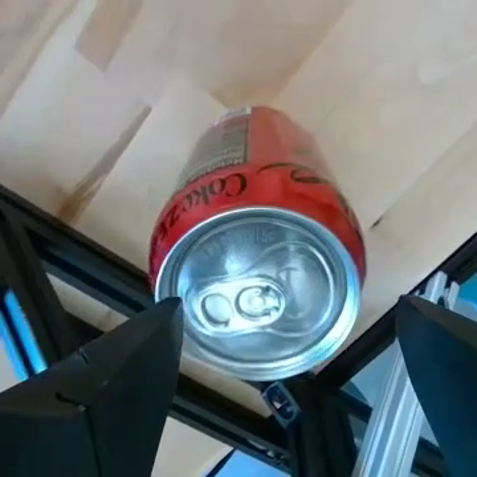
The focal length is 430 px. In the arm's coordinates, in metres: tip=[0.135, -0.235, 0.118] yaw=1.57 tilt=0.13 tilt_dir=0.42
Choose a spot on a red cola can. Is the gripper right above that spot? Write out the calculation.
Red cola can: at (259, 286)
Going straight down, the gripper lands at: (293, 312)
Offset right in the image ≈ -0.009 m
Offset up in the image ≈ 0.008 m
Image right, in the arm's axes = (cos(yaw), sin(yaw)) = (cos(1.57), sin(1.57)) = (0.001, 1.000)
Image up, in the arm's axes = (-sin(yaw), cos(yaw)) = (-1.000, 0.001)
Move = offset right · image right + offset up · image up = -0.009 · (0.001, 1.000) + 0.008 · (-1.000, 0.001) = (-0.008, -0.009) m
New position = tip + move = (0.135, -0.235) + (-0.008, -0.009) = (0.127, -0.244) m
Distance to move = √((-0.008)² + (-0.009)²) = 0.012 m
Lined up (within 0.02 m)? 0.012 < 0.02, so yes
